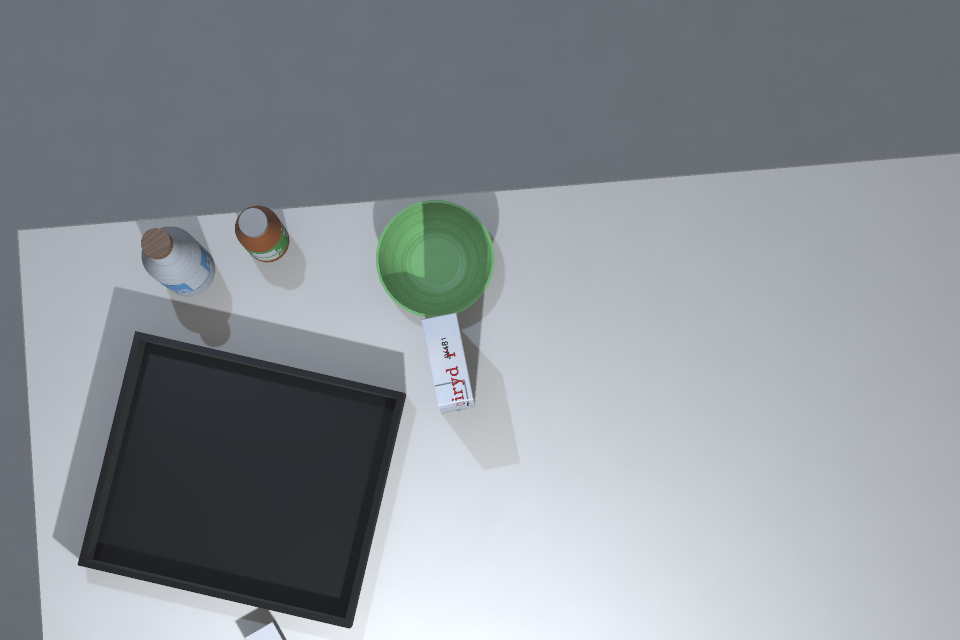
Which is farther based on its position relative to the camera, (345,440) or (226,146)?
(226,146)

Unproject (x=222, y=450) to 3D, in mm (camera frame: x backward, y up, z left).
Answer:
(-2270, -145, 285)

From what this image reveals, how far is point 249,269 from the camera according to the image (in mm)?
2292

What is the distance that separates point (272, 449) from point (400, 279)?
0.774 feet

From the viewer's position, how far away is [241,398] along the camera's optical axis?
2276 millimetres

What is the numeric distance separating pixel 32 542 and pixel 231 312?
40.41 inches

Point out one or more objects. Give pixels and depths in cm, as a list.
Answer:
- box [448, 363]: 211.7 cm

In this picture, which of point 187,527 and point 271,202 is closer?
point 187,527

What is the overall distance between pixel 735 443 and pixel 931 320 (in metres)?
0.26

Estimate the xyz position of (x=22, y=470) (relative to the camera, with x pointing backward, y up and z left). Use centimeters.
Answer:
(-317.0, -23.3, 70.8)

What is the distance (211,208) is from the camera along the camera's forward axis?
10.526 feet

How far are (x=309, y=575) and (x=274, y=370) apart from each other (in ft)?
0.75

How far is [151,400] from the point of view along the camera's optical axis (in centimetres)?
227.6

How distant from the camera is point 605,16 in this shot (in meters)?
3.24

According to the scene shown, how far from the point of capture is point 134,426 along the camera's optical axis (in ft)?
7.46

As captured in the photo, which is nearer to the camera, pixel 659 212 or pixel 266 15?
pixel 659 212

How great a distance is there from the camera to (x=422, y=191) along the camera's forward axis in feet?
10.53

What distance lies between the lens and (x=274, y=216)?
218.9cm
